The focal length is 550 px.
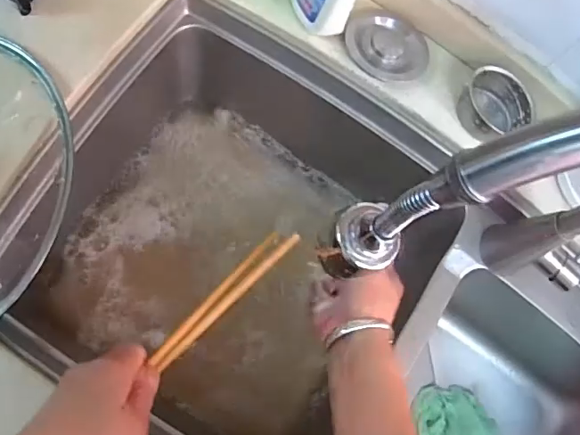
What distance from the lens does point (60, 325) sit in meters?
0.57

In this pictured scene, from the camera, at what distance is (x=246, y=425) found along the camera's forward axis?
21.86 inches

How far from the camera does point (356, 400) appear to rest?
0.40m

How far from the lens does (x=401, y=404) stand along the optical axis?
388 millimetres

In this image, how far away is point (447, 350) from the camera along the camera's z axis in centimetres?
67.2

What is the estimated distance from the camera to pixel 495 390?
67.3 centimetres

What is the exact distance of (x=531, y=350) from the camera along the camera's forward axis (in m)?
0.68
